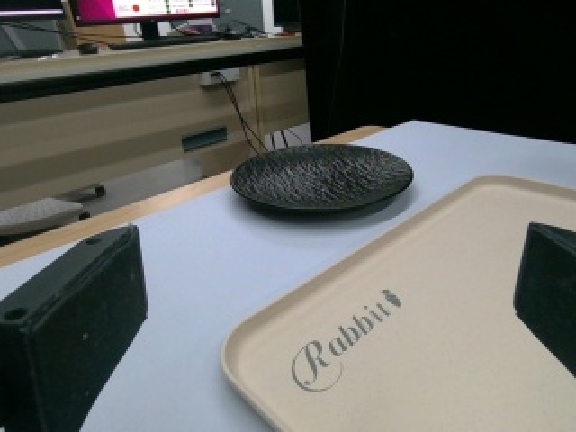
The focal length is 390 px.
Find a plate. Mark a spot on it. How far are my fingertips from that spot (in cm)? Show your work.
Where the fingertips would meet: pixel (324, 238), depth ≈ 11.2 cm
Plate: pixel (321, 177), depth ≈ 46.6 cm
Forward = object depth - fingertip depth = 46.6 - 11.2 = 35.4 cm
Right of the fingertips ≈ 3.1 cm
Down from the fingertips ≈ -5.1 cm
Total distance = sqrt(forward^2 + right^2 + down^2) = sqrt(35.4^2 + 3.1^2 + (-5.1)^2) = 35.9 cm
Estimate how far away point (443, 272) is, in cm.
29.5
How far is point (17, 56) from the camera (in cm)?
151.8
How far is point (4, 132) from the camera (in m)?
1.132
